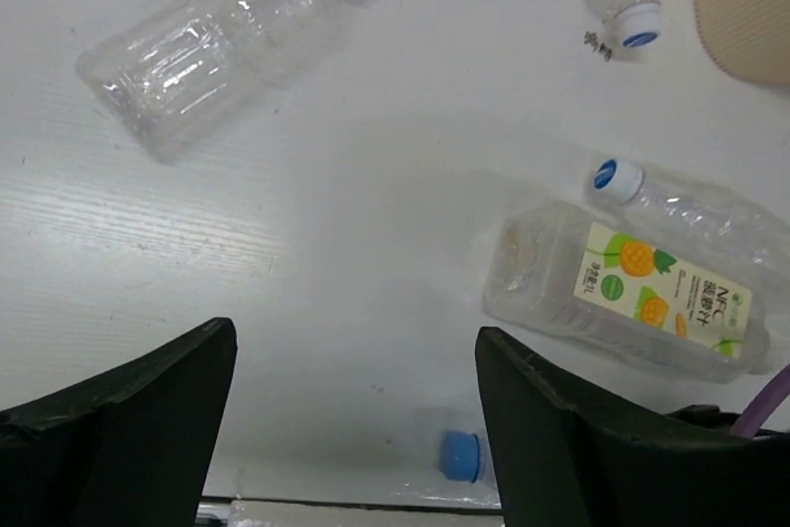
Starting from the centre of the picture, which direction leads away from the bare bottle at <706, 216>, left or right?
left
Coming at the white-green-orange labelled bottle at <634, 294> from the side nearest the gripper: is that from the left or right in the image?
left
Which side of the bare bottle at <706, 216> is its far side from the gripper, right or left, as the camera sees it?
right
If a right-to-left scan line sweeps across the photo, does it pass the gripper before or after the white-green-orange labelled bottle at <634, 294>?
after
